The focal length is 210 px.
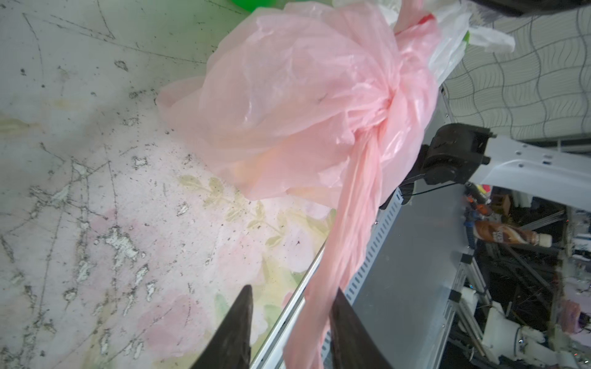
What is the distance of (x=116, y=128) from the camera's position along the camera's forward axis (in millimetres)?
203

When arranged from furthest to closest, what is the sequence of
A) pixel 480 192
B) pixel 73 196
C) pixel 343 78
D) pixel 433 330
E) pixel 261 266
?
pixel 480 192, pixel 433 330, pixel 261 266, pixel 73 196, pixel 343 78

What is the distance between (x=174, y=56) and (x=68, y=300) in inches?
9.60

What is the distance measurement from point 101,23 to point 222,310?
12.39 inches

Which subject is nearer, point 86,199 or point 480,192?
point 86,199

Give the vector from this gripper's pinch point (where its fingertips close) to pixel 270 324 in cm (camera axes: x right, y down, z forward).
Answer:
(-3.0, 14.7, 20.6)

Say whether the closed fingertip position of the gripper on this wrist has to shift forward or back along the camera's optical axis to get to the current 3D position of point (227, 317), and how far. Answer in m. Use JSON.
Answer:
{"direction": "back", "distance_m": 0.021}

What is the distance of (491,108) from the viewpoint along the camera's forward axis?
0.550m

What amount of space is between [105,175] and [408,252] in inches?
22.53

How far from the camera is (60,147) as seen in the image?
18.2cm

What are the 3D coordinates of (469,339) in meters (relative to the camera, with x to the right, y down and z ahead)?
(0.639, 0.540, 0.743)

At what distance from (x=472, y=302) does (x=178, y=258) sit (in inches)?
36.33

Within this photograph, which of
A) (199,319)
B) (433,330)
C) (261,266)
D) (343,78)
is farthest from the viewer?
(433,330)

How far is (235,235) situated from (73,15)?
253 mm

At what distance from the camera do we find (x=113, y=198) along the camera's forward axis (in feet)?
0.665

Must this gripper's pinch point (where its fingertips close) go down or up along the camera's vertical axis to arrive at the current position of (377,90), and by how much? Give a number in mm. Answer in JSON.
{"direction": "up", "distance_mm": 87}

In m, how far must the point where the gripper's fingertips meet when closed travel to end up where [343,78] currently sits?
0.096

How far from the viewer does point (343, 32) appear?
102 millimetres

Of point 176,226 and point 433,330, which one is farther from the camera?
point 433,330

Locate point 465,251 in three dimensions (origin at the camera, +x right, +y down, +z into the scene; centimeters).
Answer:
(57.7, 22.4, 68.7)

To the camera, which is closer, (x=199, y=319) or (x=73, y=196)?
(x=73, y=196)

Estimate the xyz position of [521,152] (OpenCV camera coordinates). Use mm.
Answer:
(315, -34, 283)

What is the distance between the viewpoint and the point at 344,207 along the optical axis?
86 millimetres

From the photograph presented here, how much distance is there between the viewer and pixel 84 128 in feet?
0.625

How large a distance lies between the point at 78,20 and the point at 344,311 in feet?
0.979

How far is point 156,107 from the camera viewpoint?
0.220m

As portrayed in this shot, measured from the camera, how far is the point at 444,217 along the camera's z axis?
1.971 ft
